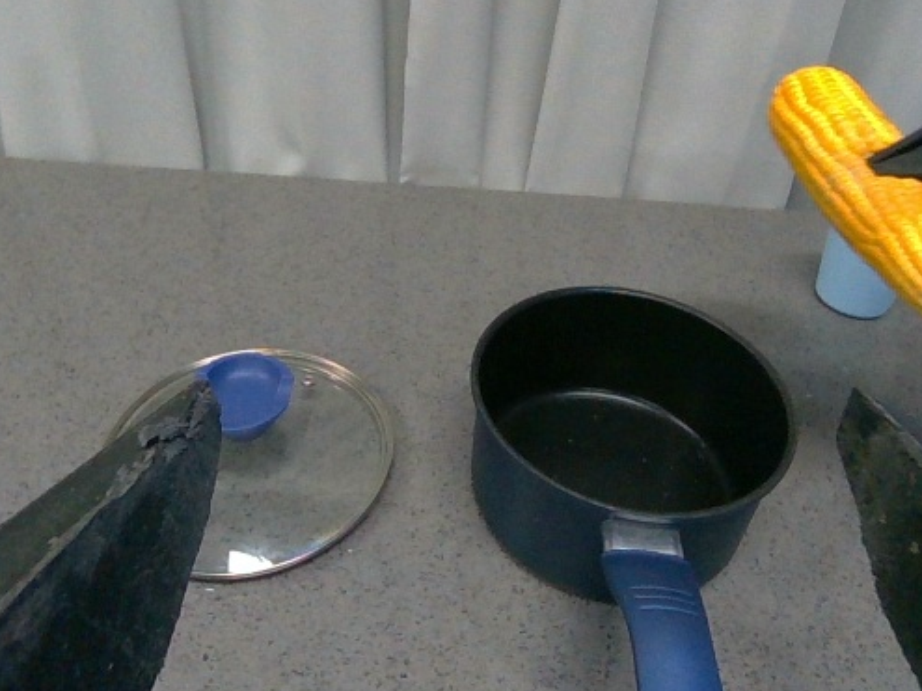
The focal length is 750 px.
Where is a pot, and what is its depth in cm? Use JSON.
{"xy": [636, 429], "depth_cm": 46.8}
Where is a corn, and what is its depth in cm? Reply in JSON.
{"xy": [900, 222], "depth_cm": 31.7}
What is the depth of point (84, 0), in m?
0.65
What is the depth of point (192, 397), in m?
0.09
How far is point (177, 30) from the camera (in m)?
0.66
